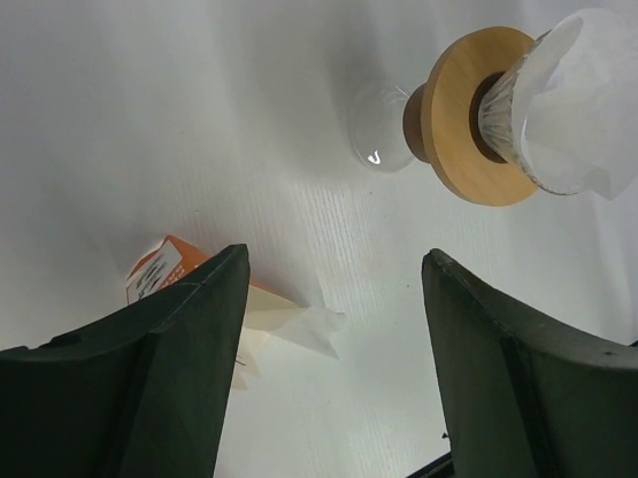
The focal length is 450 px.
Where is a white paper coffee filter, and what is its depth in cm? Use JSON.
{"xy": [585, 92], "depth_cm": 27.4}
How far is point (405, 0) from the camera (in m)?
0.425
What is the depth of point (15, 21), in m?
0.302
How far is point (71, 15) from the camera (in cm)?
31.5
